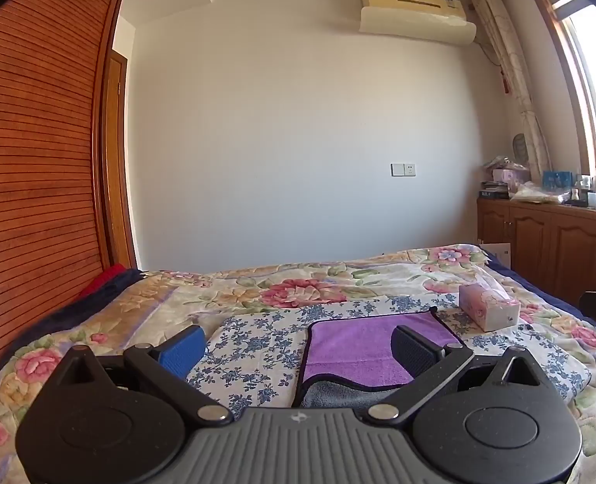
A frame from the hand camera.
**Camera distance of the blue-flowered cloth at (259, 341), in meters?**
0.552 meters

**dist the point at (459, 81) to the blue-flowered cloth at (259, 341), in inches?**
85.9 inches

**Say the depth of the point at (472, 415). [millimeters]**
52 millimeters

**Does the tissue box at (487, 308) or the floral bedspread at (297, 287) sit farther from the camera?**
the floral bedspread

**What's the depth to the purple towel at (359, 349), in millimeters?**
475 millimeters

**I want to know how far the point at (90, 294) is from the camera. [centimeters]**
71.3 centimeters

